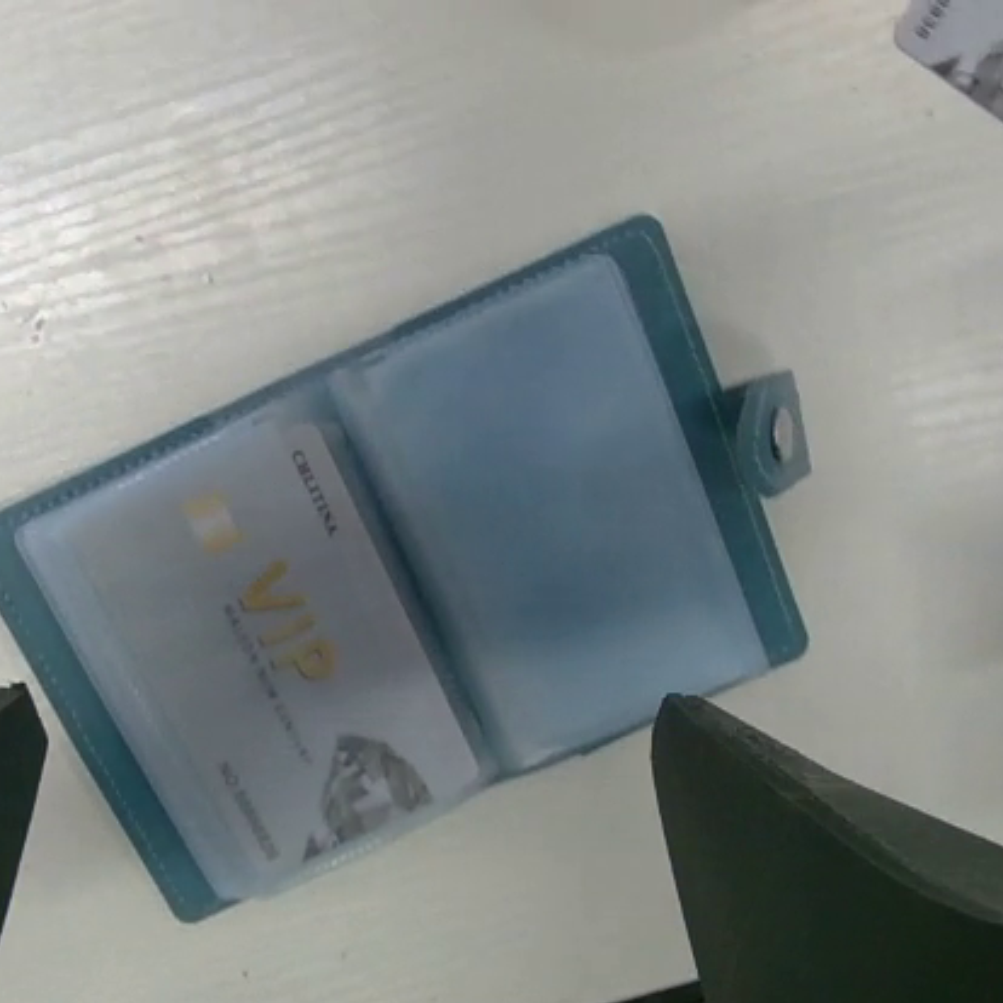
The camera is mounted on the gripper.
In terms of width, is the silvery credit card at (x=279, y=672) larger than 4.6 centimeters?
yes
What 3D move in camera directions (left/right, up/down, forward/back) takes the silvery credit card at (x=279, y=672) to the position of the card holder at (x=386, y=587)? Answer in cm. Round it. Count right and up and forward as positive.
[+2, +2, +0]
